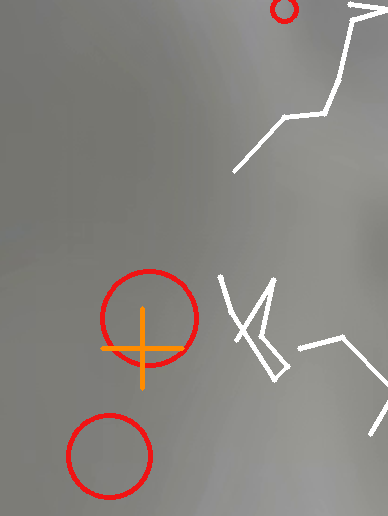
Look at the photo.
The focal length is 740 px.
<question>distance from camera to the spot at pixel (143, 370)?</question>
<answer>Around 40.6 cm</answer>
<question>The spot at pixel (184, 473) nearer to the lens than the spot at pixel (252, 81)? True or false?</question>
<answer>True</answer>
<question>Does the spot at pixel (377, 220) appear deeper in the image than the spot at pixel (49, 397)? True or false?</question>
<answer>True</answer>
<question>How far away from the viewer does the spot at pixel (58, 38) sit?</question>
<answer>Around 54.2 cm</answer>
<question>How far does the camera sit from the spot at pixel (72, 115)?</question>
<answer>Around 50.5 cm</answer>
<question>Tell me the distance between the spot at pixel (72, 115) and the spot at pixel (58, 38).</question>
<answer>Around 7.2 cm</answer>
